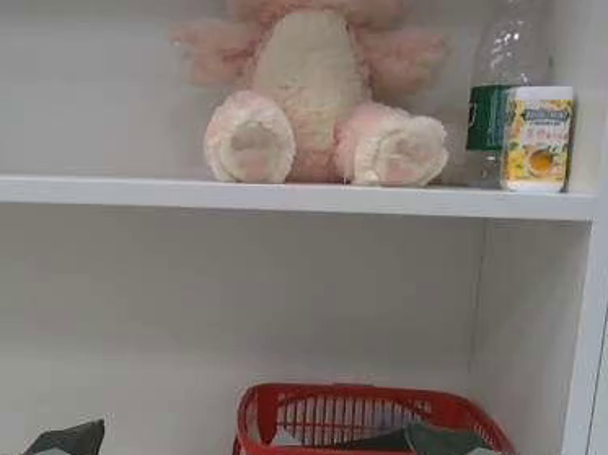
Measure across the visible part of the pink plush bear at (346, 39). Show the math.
Physical size ~ 22.8 cm
Opposite edges: (183, 45), (439, 37)
Size in the image = sqrt((439 - 183)**2 + (45 - 37)**2) = 256 px
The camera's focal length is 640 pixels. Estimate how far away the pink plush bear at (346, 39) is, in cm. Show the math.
Depth = focal length * physical size / size in the image = 640 * 22.8 / 256 = 57.0 cm
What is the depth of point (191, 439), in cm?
76.1
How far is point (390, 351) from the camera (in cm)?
72.3
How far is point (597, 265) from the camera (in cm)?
45.6
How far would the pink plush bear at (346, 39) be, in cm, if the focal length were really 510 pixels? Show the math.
Depth = focal length * physical size / size in the image = 510 * 22.8 / 256 = 45.4 cm
